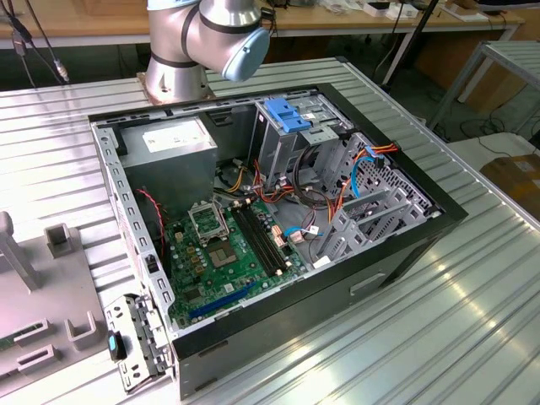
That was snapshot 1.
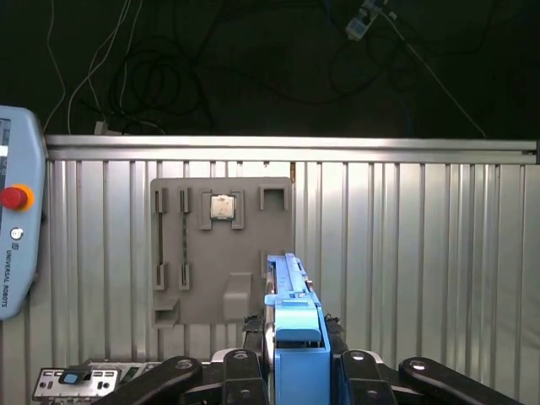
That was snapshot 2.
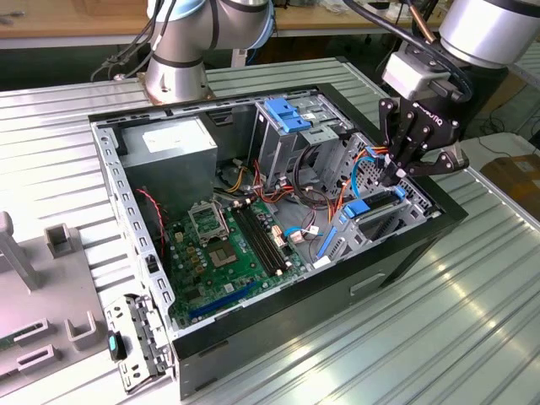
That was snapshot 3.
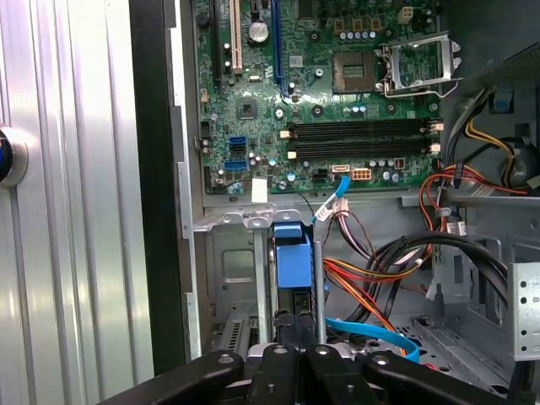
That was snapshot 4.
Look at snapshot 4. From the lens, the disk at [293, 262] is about 0.20m away.
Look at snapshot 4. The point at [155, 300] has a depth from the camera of 0.19m.
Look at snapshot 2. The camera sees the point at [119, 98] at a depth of 1.30m.
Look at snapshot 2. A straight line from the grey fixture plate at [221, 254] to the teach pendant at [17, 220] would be 0.28m long.
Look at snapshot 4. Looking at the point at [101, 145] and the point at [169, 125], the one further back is the point at [101, 145].
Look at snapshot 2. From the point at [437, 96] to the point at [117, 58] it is 1.28m.
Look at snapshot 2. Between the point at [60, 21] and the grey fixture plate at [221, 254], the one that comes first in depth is the grey fixture plate at [221, 254].
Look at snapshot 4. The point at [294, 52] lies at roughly 0.34m from the camera.
